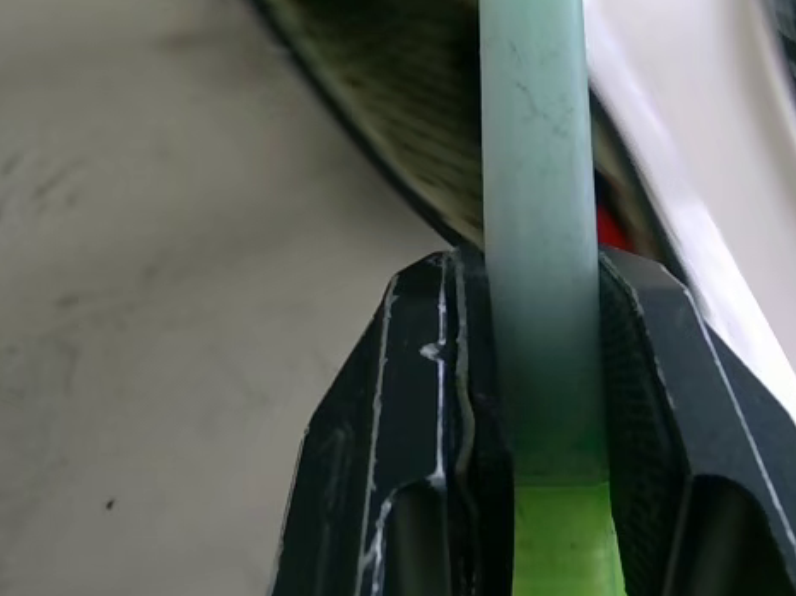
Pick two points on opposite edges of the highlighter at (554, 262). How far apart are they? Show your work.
Real span ~ 1.4 cm
Edge pixels: (485, 267), (598, 259)
Span in pixels = sqrt((598 - 485)**2 + (267 - 259)**2) = 113 px
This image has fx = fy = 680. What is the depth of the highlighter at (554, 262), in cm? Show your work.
Depth = focal length * real span / span in pixels = 680 * 1.4 / 113 = 8.4 cm
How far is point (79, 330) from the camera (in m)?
0.161
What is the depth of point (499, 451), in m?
0.059
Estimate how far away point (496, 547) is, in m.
0.061
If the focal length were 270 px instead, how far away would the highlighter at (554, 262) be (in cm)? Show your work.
Depth = focal length * real span / span in pixels = 270 * 1.4 / 113 = 3.3 cm
